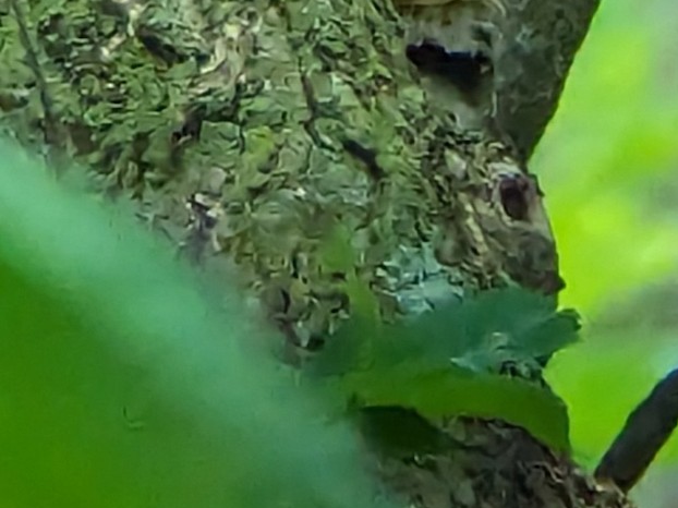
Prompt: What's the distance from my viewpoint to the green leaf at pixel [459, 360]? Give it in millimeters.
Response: 655 millimeters.

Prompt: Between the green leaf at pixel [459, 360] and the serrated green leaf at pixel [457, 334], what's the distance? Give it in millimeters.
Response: 7 millimeters.

